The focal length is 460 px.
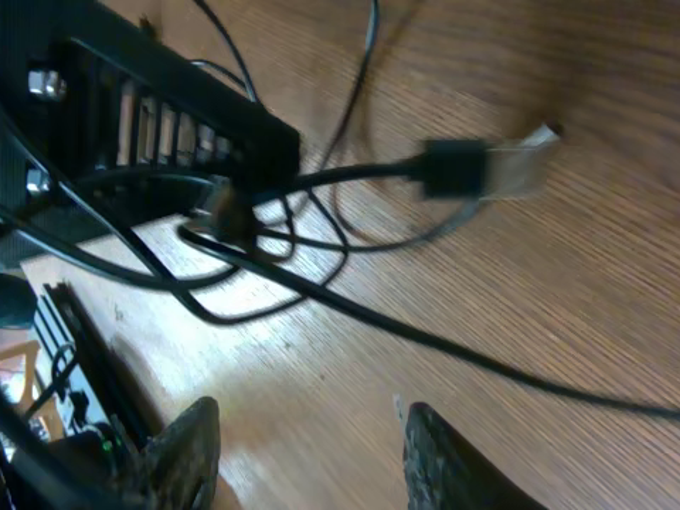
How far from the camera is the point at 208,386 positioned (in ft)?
1.026

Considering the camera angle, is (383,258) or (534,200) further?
(383,258)

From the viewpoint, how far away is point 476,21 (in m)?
0.194

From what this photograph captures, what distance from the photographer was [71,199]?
0.105m

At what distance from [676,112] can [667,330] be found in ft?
0.236

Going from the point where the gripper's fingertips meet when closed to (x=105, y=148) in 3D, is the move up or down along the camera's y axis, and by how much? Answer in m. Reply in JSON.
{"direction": "up", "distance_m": 0.061}

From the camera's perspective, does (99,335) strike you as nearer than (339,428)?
No

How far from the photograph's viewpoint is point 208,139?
4.74 inches

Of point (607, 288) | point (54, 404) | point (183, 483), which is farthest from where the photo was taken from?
point (54, 404)

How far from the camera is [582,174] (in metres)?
0.172

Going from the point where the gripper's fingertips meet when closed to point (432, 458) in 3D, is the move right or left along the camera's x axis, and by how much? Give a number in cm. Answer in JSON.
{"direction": "right", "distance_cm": 2.0}

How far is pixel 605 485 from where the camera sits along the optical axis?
6.70 inches

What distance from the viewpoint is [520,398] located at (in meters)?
0.188

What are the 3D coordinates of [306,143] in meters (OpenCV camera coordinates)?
(-0.019, -0.061, 0.253)

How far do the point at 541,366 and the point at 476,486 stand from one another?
135mm

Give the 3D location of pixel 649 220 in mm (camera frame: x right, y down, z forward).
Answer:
(105, -12, 160)

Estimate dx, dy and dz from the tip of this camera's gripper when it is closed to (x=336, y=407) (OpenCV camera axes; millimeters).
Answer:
(3, 46, 150)

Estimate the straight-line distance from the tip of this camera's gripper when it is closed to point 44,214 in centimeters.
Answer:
7.8

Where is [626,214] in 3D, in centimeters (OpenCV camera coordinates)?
(9.9, -1.4, 16.4)

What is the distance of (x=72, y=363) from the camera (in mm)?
388

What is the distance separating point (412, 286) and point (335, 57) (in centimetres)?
12.6

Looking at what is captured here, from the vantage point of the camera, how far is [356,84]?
0.232 metres

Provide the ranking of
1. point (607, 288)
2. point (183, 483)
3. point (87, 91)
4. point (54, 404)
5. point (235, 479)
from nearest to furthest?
point (183, 483) < point (87, 91) < point (607, 288) < point (235, 479) < point (54, 404)

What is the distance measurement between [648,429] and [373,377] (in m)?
0.112

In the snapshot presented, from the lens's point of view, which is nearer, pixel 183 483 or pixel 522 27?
pixel 183 483

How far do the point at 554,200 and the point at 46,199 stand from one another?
0.168 metres

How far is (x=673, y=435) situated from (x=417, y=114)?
155mm
